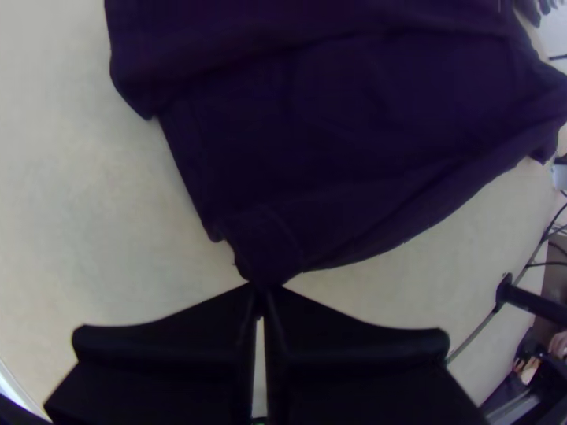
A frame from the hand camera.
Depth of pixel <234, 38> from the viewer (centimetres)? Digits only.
13.6
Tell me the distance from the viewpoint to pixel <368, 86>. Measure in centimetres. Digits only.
18.8
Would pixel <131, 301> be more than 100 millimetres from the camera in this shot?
yes
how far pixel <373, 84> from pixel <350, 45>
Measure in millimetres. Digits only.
36
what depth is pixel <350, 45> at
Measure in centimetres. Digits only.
17.9
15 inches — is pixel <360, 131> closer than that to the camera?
yes
